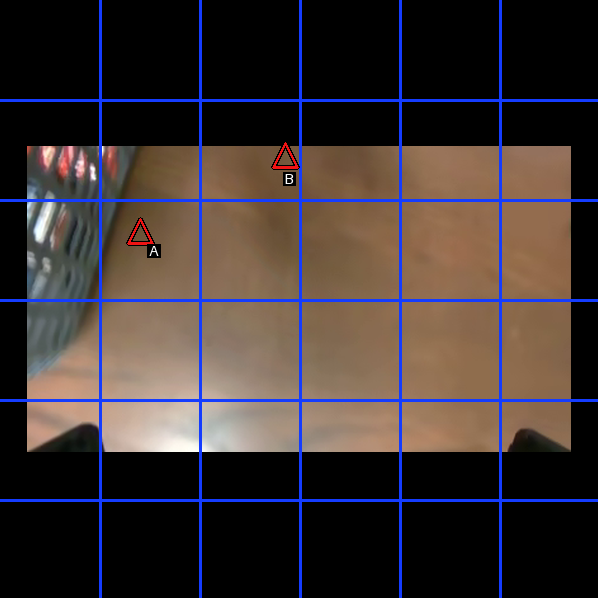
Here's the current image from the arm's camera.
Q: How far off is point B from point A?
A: roughly 16.8 centimetres
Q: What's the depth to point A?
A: It's roughly 41.4 centimetres from the lens.
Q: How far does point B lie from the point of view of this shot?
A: Roughly 43.8 centimetres from the viewpoint.
